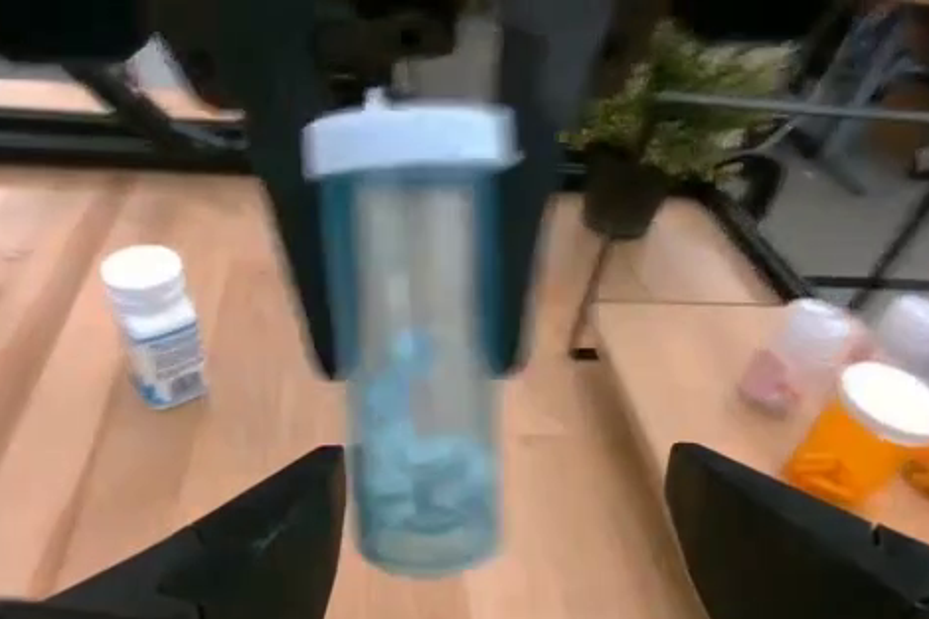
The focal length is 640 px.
**Question:** Would a robot be mistaken if it reported that the white cap near (x=896, y=404) appears left of the pale blue bottle near (x=408, y=159) in the camera image?
A: no B: yes
**Answer:** B

**Question:** Which way would a fan aimed from the white cap near (x=896, y=404) at the pale blue bottle near (x=408, y=159) push the air, right or left as seen by the camera?
A: right B: left
**Answer:** B

**Question:** If a torch held at the camera lights two identical objects, which ends up lit more strongly, the pale blue bottle near (x=408, y=159) or the white cap near (x=896, y=404)?
A: the white cap B: the pale blue bottle
**Answer:** B

**Question:** With only the camera's flash as light, would the white cap near (x=896, y=404) receive less flash light than the pale blue bottle near (x=408, y=159)?
A: yes B: no
**Answer:** A

